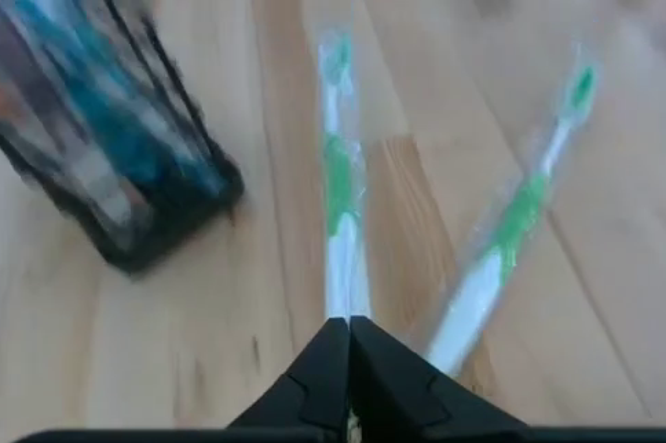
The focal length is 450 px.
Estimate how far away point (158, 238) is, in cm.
21.8
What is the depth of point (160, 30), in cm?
34.8
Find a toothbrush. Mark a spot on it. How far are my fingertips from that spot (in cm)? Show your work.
Where the fingertips would meet: pixel (351, 330), depth ≈ 11.0 cm
Toothbrush: pixel (476, 296), depth ≈ 18.3 cm
Ahead = object depth - fingertip depth = 18.3 - 11.0 = 7.3 cm
Right of the fingertips ≈ 5.9 cm
Down from the fingertips ≈ -0.1 cm
Straight-line distance = √(ahead² + right² + down²) = √(7.3² + 5.9² + (-0.1)²) = 9.4 cm
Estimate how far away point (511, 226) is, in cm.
19.8
